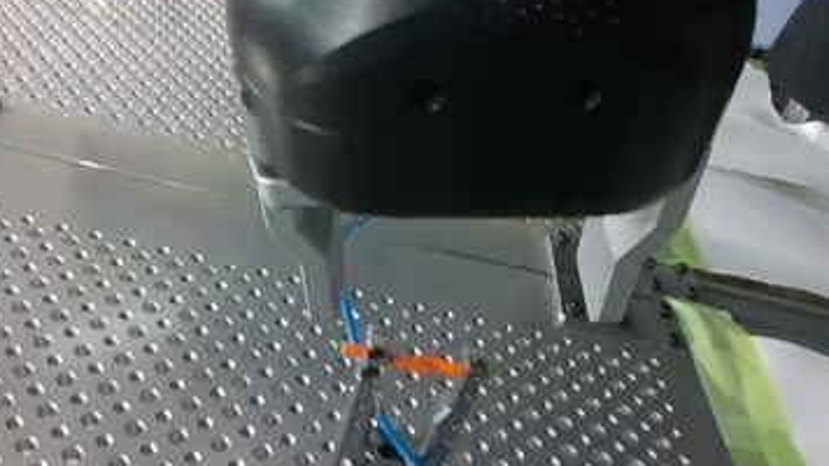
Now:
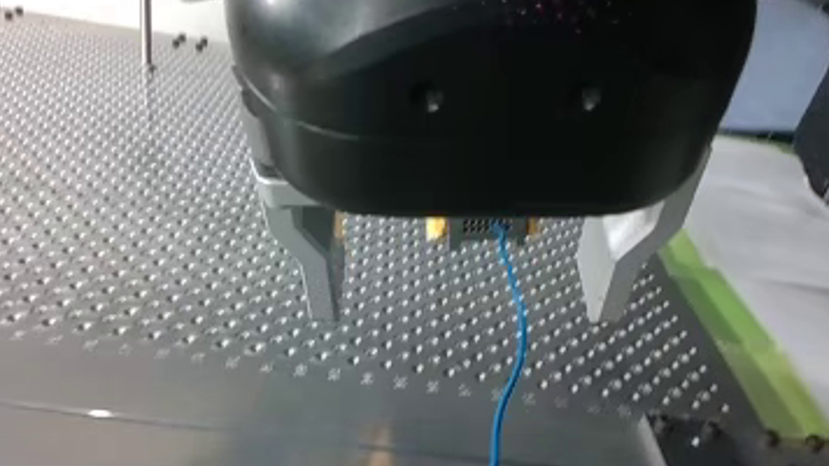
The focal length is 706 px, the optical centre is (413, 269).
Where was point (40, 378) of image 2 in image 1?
[85, 144]
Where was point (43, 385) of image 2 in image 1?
[86, 149]
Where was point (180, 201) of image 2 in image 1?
[199, 37]
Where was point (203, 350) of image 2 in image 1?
[211, 144]
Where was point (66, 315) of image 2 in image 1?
[104, 106]
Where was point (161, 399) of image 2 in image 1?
[177, 171]
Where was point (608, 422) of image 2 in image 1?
[524, 235]
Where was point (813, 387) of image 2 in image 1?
[702, 237]
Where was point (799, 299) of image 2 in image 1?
[718, 178]
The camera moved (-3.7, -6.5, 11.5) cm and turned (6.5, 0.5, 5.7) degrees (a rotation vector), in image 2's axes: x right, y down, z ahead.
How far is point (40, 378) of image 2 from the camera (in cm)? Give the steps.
In image 1: (85, 144)
Lens distortion: small
Corrected for the turn = (85, 144) rotated by (-6.5, -0.5, -5.7) degrees = (74, 258)
Shift in y = 258 − 378 = -120 px
Pixels from centre = 258 − 269 = -11 px
Depth = (focal length × move down − pixels from centre × move ahead) / shift = (706 × (-6.5) − (-11) × 11.5) / (-120) = (-4589 − (-126.5)) / (-120) = -4462.5 / (-120) = 37.2 cm
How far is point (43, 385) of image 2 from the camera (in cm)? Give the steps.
In image 1: (86, 149)
Lens distortion: small
Corrected for the turn = (86, 149) rotated by (-6.5, -0.5, -5.7) degrees = (76, 263)
Shift in y = 263 − 385 = -122 px
Pixels from centre = 263 − 269 = -6 px
Depth = (focal length × move down − pixels from centre × move ahead) / shift = (706 × (-6.5) − (-6) × 11.5) / (-122) = (-4589 − (-69)) / (-122) = -4520 / (-122) = 37.0 cm
